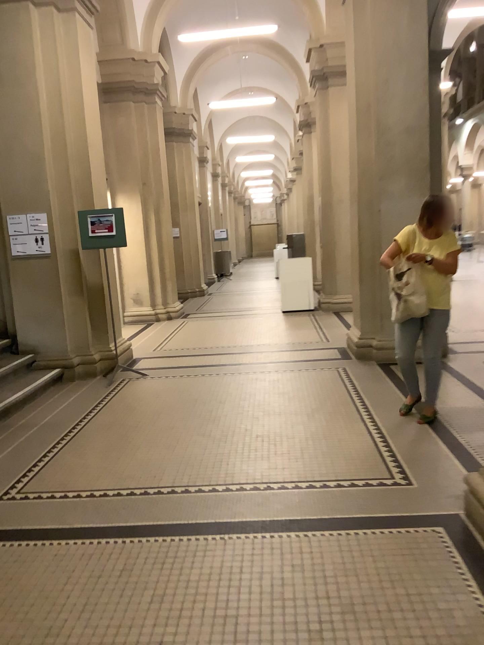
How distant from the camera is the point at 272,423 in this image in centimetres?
410

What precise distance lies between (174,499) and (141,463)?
1.92 ft

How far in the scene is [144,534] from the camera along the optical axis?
265 centimetres

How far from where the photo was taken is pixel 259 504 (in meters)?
2.88

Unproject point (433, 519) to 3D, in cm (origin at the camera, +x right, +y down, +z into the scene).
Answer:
(92, 96, 261)

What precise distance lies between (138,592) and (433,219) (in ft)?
9.95

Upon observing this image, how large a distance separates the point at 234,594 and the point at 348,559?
0.53m

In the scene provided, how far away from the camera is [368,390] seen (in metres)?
4.77

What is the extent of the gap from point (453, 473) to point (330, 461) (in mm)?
719

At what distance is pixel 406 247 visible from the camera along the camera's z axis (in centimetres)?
388

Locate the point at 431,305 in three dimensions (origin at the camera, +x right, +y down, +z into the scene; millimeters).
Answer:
(1344, -112, 3854)

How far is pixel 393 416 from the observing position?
412 cm

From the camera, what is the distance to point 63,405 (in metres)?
4.89

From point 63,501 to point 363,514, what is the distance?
5.46ft

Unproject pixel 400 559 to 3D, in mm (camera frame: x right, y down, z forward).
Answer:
(679, 1028, 2320)

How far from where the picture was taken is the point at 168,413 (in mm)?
4469

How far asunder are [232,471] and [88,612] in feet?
4.35

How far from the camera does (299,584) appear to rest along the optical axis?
86.7 inches
